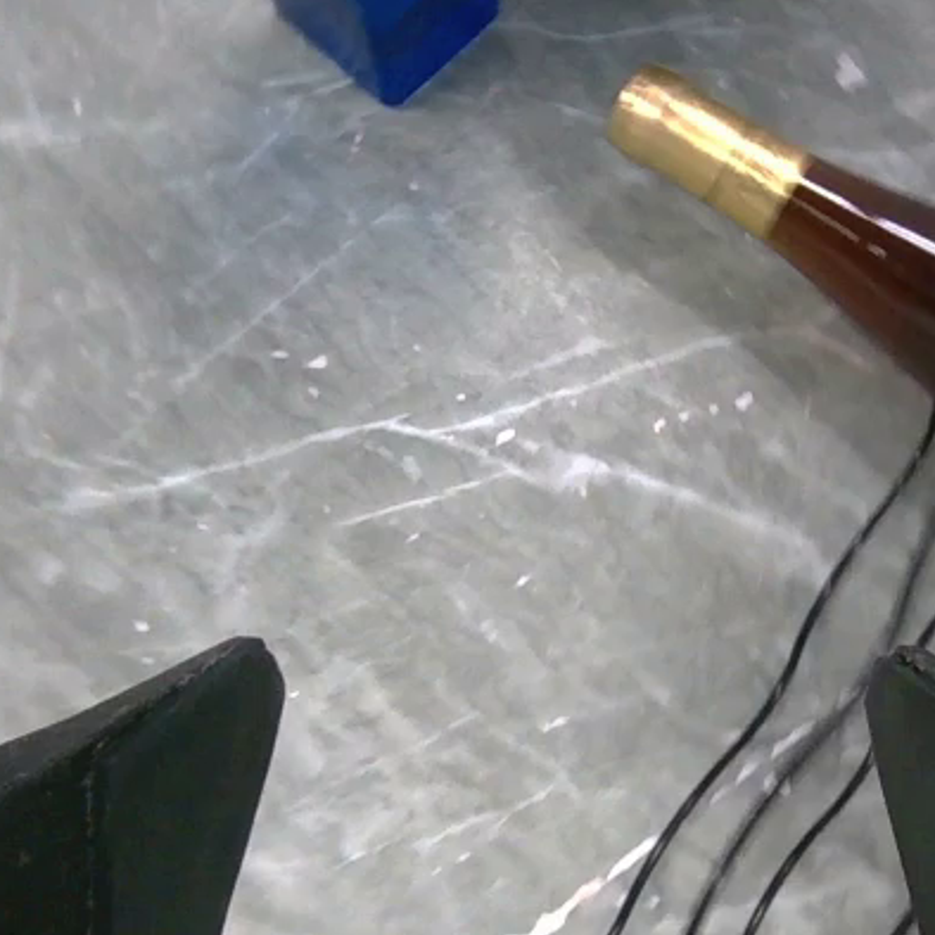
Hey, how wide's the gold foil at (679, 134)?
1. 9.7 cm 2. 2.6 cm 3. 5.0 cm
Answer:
2. 2.6 cm
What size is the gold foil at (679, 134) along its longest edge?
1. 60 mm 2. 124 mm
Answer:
1. 60 mm
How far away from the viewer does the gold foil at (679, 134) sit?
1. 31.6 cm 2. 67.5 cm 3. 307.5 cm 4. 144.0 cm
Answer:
1. 31.6 cm
